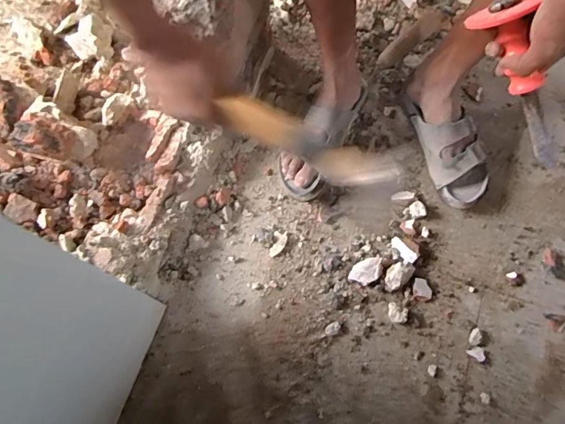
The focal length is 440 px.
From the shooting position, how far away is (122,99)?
75.4cm

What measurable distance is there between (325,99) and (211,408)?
518 millimetres

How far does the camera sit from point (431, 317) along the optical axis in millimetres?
725

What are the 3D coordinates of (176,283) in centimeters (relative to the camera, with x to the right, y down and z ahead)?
(-17.6, 11.9, 72.6)

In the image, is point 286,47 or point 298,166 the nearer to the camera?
point 298,166

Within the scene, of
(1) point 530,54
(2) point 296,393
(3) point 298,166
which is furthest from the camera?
(3) point 298,166

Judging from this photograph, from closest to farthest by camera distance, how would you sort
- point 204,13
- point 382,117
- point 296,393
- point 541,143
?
point 541,143 < point 204,13 < point 296,393 < point 382,117

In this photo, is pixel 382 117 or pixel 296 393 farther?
pixel 382 117

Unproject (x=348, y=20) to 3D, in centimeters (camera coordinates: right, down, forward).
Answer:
(9.2, -26.6, 61.0)

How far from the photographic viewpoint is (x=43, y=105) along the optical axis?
2.327ft

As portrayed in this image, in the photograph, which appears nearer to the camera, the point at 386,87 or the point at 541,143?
the point at 541,143

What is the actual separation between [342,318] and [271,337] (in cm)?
12.0

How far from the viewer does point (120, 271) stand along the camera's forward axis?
66.2 cm

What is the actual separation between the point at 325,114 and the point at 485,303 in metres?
0.413

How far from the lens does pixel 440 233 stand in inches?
30.10

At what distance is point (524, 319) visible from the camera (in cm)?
71.6

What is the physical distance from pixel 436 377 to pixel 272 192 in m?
0.406

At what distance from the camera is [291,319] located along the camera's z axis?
0.716 meters

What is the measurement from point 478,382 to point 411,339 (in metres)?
0.118

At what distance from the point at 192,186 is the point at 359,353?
0.389 m

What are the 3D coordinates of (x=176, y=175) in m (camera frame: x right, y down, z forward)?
(-0.180, -0.062, 0.744)

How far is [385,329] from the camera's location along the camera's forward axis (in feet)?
2.343

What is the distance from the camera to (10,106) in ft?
2.308
